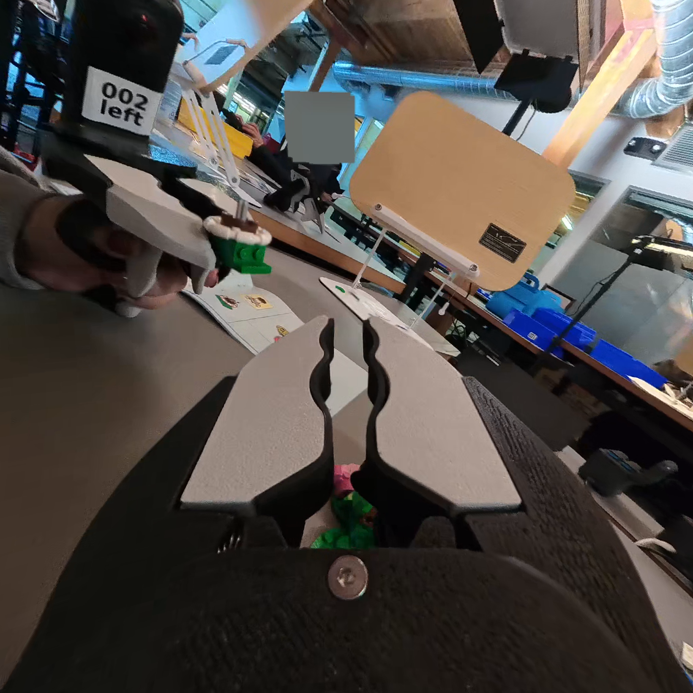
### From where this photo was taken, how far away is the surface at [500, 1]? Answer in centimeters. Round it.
68

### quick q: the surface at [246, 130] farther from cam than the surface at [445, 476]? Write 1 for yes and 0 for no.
1

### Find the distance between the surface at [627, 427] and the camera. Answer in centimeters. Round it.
147

